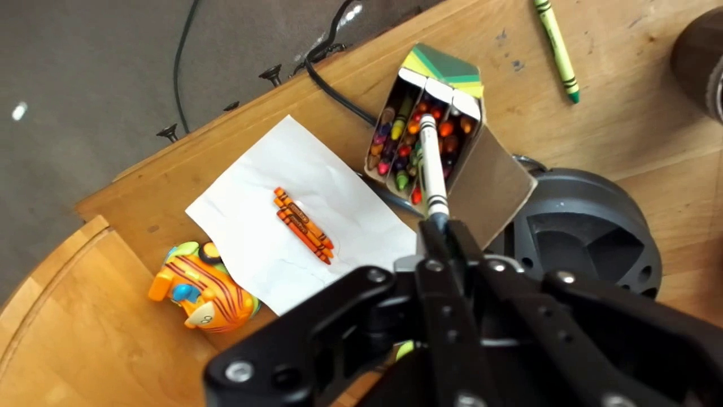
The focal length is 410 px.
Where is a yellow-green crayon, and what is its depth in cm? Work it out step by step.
Location: (400, 122)
Opposite edges: (393, 139), (411, 95)
Apparent size = √((411 − 393)² + (139 − 95)²) = 48 px
True size ≈ 3.1 cm
Distance from the camera = focal length × true size ÷ apparent size = 410 × 3.1 ÷ 48 = 26.5 cm
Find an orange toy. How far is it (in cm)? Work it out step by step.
Location: (219, 306)
Opposite edges: (163, 265), (240, 325)
Apparent size = √((240 − 163)² + (325 − 265)²) = 98 px
True size ≈ 11.2 cm
Distance from the camera = focal length × true size ÷ apparent size = 410 × 11.2 ÷ 98 = 46.9 cm
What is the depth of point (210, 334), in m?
0.586
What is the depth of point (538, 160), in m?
0.363
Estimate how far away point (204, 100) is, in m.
1.278
